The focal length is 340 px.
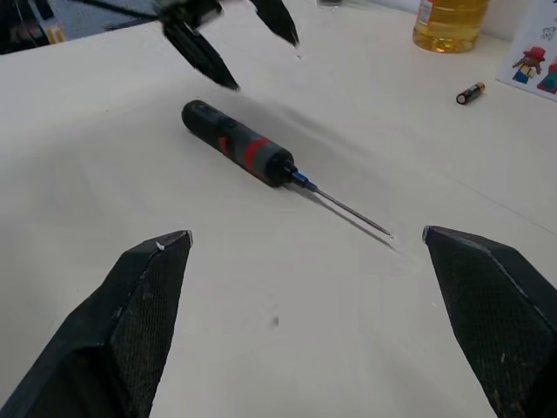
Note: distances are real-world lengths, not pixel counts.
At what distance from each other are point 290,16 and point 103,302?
1.097 ft

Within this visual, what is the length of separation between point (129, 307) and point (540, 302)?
0.074 metres

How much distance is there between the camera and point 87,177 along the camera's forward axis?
342mm

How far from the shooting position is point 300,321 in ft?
0.732

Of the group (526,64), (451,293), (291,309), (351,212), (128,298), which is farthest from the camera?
(526,64)

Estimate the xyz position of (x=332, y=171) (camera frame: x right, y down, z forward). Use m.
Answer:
(0.056, -0.036, 0.333)

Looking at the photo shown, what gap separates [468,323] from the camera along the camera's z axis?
0.259 ft

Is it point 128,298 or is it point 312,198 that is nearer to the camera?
point 128,298

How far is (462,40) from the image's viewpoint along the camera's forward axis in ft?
1.725

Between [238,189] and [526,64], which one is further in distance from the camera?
[526,64]

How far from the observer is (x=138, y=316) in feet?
0.215

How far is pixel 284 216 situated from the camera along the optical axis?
294mm

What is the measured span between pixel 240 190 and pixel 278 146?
0.176 feet

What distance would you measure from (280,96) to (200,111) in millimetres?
124

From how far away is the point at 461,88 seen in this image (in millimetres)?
453

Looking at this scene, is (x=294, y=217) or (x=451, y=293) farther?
(x=294, y=217)

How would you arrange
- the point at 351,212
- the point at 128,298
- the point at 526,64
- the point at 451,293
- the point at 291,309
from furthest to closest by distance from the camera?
the point at 526,64
the point at 351,212
the point at 291,309
the point at 451,293
the point at 128,298

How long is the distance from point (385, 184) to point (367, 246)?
3.11 inches

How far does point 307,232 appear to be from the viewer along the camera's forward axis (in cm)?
28.0

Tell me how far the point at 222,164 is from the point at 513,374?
0.309 m

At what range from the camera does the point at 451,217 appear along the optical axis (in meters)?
0.287

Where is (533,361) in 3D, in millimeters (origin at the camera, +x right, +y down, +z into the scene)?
(46, 27, 60)

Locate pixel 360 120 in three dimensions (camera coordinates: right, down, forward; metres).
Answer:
(0.100, -0.103, 0.398)
